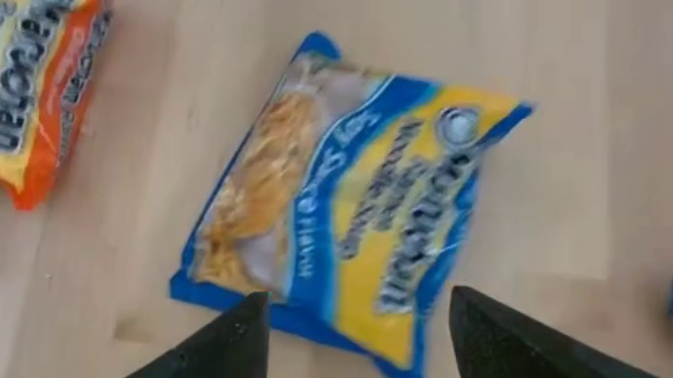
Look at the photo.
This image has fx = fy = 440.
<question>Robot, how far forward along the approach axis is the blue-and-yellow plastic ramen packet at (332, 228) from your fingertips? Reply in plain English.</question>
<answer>Around 7.4 centimetres forward.</answer>
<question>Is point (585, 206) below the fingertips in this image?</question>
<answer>No.</answer>
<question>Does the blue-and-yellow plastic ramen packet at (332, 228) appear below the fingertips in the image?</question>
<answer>No.</answer>
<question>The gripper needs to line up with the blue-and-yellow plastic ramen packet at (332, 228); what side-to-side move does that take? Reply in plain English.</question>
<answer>About 0.4 centimetres to the left.</answer>
